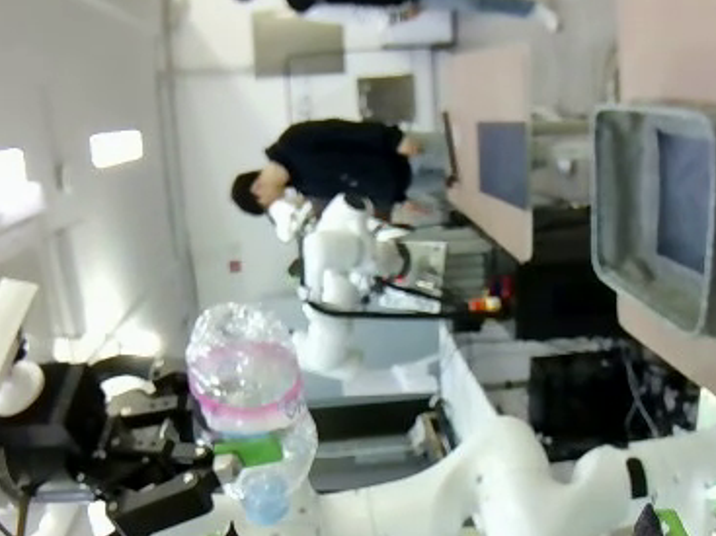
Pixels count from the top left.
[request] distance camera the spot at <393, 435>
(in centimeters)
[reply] Around 586.1 cm.
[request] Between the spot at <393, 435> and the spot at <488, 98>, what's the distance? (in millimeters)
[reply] Around 4135 mm.
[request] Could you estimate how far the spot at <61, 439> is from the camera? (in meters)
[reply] Around 0.381 m.
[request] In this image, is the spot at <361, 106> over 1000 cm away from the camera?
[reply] Nope.
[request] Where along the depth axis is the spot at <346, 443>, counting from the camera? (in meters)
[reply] Around 5.805 m.
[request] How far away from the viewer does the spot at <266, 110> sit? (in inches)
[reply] Around 246.6 in.
